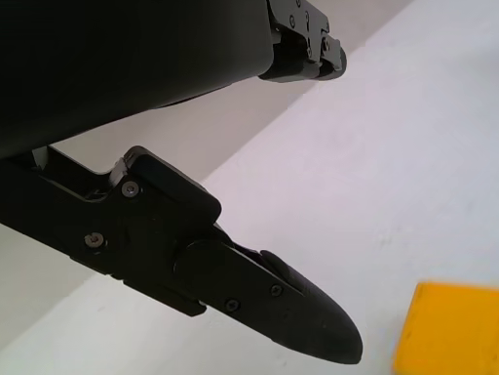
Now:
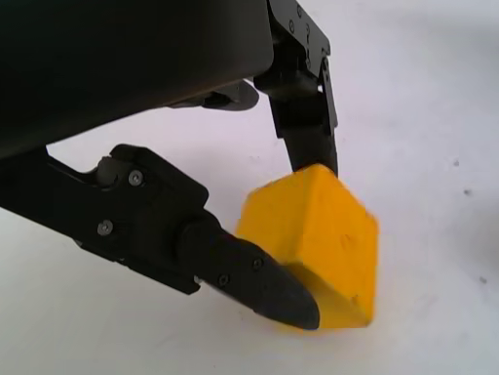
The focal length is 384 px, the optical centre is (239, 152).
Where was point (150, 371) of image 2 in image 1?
out of view
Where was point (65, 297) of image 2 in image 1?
out of view
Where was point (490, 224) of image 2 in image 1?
out of view
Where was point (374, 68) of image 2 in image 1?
[464, 126]
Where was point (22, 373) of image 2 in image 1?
out of view
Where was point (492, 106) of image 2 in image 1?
out of view
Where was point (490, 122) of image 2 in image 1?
out of view
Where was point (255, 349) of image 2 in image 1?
out of view
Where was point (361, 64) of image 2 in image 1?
[449, 126]
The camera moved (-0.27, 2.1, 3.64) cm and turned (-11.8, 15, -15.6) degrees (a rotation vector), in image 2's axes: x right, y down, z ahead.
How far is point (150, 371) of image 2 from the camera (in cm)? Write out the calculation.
In image 1: out of view, so can't triangulate
Depth: about 20.3 cm
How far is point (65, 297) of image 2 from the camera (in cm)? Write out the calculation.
In image 1: out of view, so can't triangulate
Depth: about 25.8 cm
